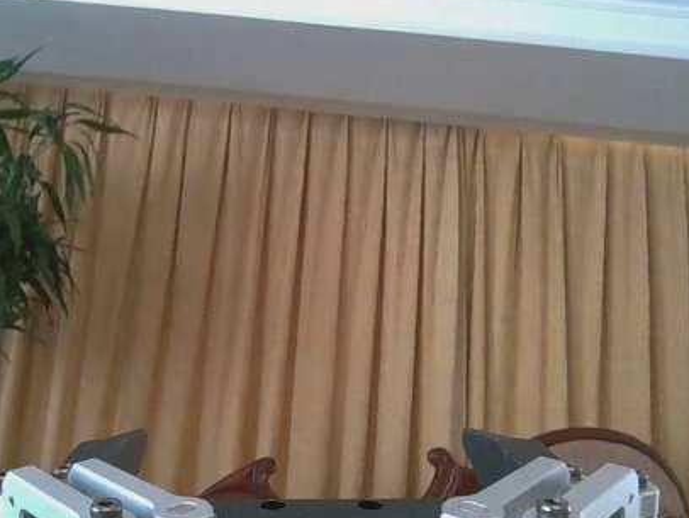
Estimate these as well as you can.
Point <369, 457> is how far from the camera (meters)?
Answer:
Around 2.658 meters
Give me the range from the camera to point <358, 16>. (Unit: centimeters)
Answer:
Around 217.7 centimeters
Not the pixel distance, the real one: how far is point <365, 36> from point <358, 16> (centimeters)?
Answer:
Around 7.6 centimeters
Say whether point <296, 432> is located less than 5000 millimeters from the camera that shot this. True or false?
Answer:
True
